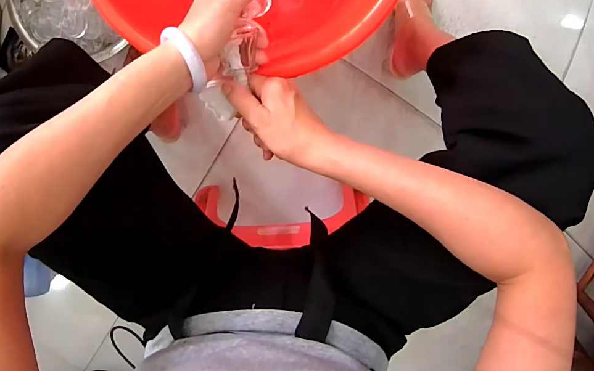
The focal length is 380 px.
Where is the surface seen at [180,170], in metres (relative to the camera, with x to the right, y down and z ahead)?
(-0.232, -0.029, 0.732)

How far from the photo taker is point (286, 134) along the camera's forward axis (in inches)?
12.19

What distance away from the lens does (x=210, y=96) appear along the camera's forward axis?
13.17 inches

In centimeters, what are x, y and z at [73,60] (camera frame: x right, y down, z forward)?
(-30.9, -17.1, 44.1)

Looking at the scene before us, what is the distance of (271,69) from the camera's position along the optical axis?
352mm

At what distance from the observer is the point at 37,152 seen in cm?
21.7

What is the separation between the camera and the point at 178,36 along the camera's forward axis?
0.267m

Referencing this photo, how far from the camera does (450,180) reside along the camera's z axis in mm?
282

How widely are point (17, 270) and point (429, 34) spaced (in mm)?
595

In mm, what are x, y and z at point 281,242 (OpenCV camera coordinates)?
(-20, 83, 550)

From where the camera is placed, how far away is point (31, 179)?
0.213 meters

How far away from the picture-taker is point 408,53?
57.3 centimetres

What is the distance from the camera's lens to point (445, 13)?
63.8 centimetres

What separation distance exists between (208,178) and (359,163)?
504mm

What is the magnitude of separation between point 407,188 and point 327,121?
45.2 centimetres

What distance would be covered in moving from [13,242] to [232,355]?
7.41 inches

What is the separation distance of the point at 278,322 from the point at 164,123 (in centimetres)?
41.6
